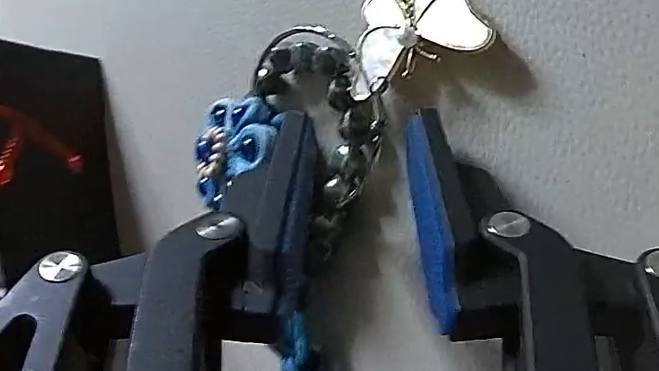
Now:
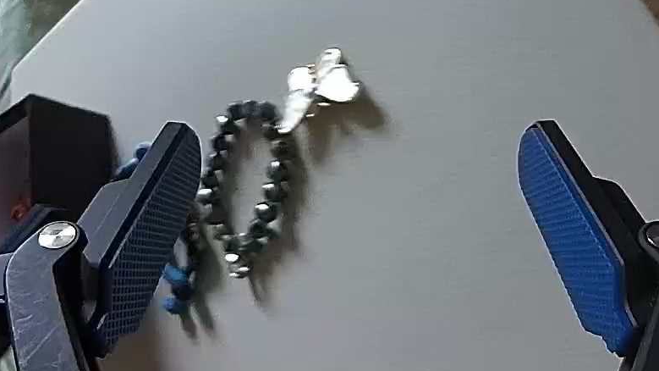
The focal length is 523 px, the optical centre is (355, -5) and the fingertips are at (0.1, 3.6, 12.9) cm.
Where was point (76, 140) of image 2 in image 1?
[55, 92]
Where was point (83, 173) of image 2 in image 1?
[65, 132]
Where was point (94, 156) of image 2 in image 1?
[81, 111]
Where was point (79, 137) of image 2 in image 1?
[59, 89]
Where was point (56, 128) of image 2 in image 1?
[26, 79]
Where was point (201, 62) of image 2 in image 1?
out of view
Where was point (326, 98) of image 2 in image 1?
[432, 43]
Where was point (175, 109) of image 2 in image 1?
[193, 51]
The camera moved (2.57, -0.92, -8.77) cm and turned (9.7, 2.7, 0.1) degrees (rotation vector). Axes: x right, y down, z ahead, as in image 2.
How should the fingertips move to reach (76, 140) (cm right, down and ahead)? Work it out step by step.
Same point in image 1: (55, 92)
Lens distortion: too large to triangulate
Depth by eye ≈ 27.0 cm
Right of the camera ≈ -16.6 cm
Down from the camera ≈ 8.6 cm
From the fingertips = (right, down, depth) − fingertips = (-16.6, 8.6, 27.0) − (0.1, 3.6, 12.9) = (-16.7, 5.0, 14.1) cm
Between the fingers? no
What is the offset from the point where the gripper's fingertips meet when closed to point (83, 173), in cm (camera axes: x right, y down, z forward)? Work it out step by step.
Same point in image 1: (65, 132)
Lens distortion: too large to triangulate
Depth by eye ≈ 26.2 cm
Right of the camera ≈ -15.9 cm
Down from the camera ≈ 10.4 cm
From the fingertips = (right, down, depth) − fingertips = (-15.9, 10.4, 26.2) − (0.1, 3.6, 12.9) = (-16.0, 6.8, 13.3) cm
Between the fingers? no
